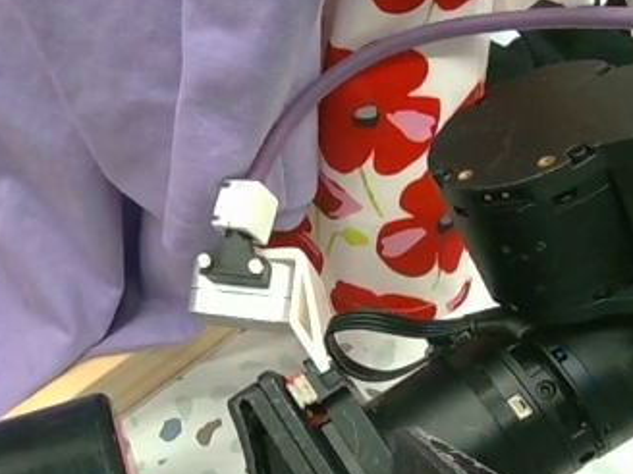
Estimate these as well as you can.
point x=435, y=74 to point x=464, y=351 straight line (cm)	9.9
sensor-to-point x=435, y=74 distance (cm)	28.0
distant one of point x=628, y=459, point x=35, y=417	point x=628, y=459
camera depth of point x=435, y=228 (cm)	32.6
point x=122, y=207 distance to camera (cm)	36.3
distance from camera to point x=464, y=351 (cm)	25.3
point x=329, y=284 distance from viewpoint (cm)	36.7
